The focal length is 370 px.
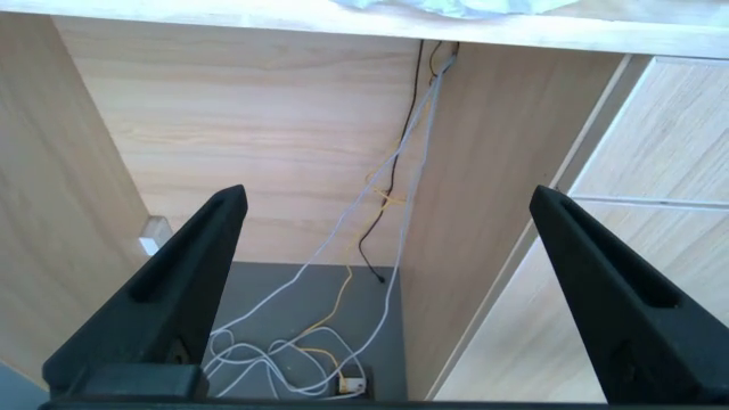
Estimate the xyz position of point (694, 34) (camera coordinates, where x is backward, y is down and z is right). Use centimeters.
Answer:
(-21.6, -10.0, 18.2)

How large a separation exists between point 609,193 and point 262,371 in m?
0.919

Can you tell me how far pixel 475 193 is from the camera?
544 mm

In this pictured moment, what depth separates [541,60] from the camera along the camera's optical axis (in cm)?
38.1

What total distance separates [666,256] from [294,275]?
0.946 metres

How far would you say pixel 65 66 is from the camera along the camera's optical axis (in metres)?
0.728

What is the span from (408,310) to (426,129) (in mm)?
467

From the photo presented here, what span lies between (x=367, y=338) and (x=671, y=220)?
2.733 ft

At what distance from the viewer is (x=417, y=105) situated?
0.776 metres

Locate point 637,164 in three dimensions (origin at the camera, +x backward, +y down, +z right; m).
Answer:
(-0.286, -0.038, 0.202)

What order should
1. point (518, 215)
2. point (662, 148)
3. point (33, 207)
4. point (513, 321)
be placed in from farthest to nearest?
point (33, 207), point (513, 321), point (518, 215), point (662, 148)

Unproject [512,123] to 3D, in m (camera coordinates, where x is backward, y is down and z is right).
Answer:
(-0.435, -0.104, 0.166)

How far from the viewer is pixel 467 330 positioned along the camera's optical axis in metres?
0.558

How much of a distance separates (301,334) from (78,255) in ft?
1.782

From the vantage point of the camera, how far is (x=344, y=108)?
804mm

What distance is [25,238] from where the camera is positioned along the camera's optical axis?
2.152 feet

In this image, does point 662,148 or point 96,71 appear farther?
point 96,71

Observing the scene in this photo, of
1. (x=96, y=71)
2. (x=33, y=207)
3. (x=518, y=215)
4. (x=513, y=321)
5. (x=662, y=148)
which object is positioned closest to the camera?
(x=662, y=148)

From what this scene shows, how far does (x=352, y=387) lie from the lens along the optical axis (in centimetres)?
96.9

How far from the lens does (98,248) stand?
835 millimetres

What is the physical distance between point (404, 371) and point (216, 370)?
0.482 m

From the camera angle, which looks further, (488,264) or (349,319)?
(349,319)
